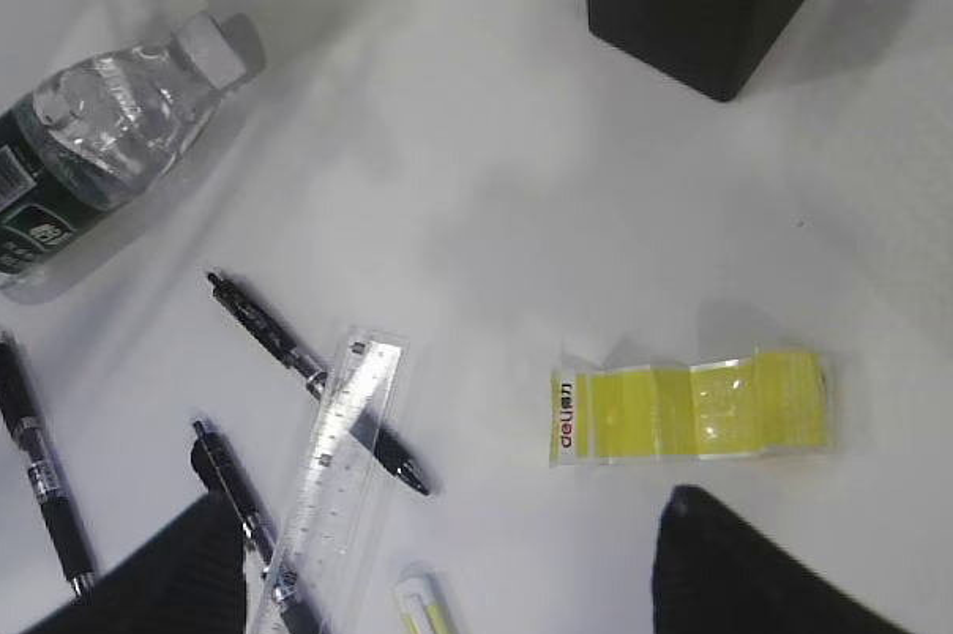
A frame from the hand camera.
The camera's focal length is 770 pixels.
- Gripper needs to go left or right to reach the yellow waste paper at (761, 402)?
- right
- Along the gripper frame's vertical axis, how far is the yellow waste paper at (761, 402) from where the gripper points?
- down: 6.3 centimetres
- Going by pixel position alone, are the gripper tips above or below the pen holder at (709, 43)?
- below
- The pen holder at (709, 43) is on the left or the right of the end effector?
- right
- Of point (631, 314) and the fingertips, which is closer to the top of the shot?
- point (631, 314)
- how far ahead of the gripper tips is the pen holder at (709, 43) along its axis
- ~22.1 centimetres
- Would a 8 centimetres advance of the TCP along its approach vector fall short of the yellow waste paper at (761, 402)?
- yes
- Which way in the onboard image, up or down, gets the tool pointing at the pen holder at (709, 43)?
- up
